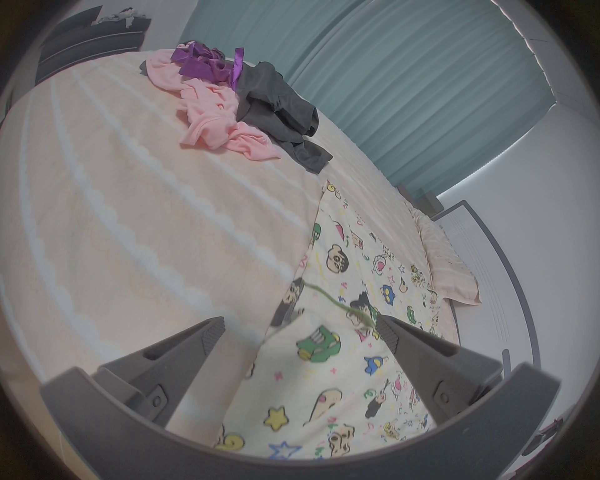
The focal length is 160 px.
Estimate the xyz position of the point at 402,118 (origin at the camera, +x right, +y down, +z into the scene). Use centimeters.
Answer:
(86.5, -102.1, 100.6)

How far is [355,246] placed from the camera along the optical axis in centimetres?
29.3

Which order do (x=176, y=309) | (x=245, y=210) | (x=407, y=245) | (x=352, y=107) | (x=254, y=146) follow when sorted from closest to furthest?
(x=176, y=309)
(x=245, y=210)
(x=254, y=146)
(x=407, y=245)
(x=352, y=107)

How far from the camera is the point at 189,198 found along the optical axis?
149mm

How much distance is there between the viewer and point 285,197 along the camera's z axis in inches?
9.57

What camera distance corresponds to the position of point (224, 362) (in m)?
0.10

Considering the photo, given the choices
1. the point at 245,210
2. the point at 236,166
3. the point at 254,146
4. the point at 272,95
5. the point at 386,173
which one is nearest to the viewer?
the point at 245,210

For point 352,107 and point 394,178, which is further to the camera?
point 394,178

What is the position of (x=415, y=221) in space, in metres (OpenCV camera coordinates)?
(0.742, -0.121, 0.889)

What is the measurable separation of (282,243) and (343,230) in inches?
5.16

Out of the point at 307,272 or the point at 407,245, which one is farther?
the point at 407,245

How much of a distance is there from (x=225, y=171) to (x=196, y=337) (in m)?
0.20

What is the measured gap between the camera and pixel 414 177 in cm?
132.2

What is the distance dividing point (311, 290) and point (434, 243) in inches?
35.93

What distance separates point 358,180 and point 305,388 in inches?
23.09

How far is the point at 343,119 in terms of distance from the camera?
3.835 feet

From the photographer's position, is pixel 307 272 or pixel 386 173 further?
pixel 386 173

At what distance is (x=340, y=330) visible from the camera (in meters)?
0.17

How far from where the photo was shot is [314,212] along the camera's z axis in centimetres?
26.8

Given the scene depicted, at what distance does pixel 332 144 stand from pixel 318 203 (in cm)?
43.5

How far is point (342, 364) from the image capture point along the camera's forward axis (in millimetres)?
155

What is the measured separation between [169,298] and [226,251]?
6.7 cm

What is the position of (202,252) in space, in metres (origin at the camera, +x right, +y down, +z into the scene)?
(-0.088, 0.012, 0.135)
